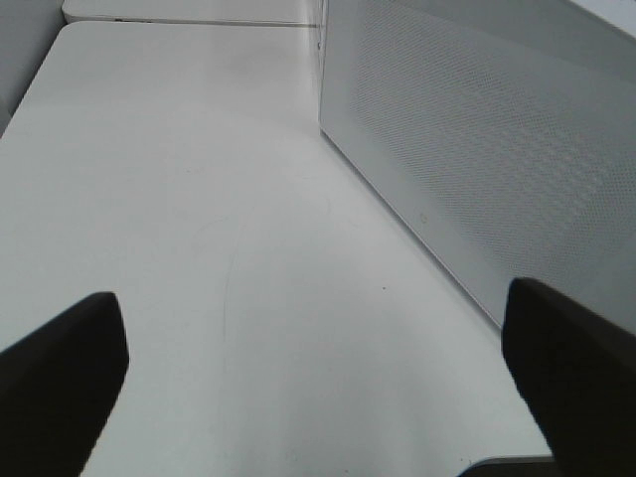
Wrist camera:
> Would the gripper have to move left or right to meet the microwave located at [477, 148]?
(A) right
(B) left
(A) right
